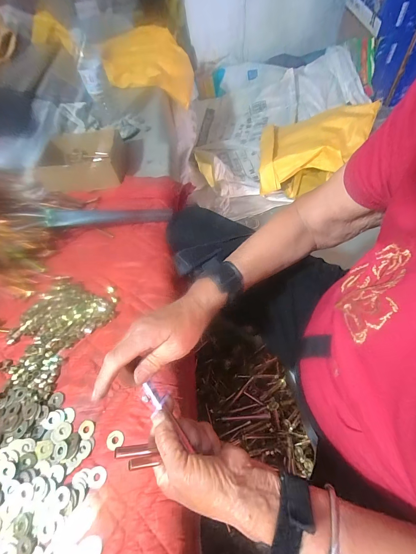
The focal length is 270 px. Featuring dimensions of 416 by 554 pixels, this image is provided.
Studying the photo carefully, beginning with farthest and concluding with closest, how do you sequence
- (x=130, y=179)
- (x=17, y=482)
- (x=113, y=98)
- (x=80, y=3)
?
(x=80, y=3) > (x=113, y=98) > (x=130, y=179) > (x=17, y=482)

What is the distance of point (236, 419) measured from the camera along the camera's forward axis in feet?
1.917

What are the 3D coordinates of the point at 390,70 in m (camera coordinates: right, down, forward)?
(0.904, -1.026, 1.347)

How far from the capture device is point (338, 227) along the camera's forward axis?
0.346m

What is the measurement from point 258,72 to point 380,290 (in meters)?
1.671

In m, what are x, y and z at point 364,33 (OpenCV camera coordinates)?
(0.792, -1.233, 1.377)

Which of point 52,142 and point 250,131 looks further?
point 250,131

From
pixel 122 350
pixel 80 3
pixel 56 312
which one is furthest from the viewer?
pixel 80 3

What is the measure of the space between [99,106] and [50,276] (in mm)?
566

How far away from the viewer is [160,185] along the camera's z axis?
621 mm

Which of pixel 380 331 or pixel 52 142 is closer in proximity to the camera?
pixel 380 331

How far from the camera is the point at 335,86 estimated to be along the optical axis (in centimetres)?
139.3

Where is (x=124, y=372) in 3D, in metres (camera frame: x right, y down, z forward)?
(-0.090, 0.104, 0.296)

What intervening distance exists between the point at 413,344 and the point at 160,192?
53.1 cm

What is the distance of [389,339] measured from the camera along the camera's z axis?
0.776 feet

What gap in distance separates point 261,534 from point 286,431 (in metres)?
0.394

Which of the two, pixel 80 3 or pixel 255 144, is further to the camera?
pixel 80 3

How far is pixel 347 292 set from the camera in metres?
0.292

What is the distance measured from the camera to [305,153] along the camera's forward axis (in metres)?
1.036

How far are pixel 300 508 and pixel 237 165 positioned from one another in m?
1.299

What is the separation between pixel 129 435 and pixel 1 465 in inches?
6.29

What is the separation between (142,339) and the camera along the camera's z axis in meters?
0.282

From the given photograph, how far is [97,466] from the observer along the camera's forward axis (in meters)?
0.341
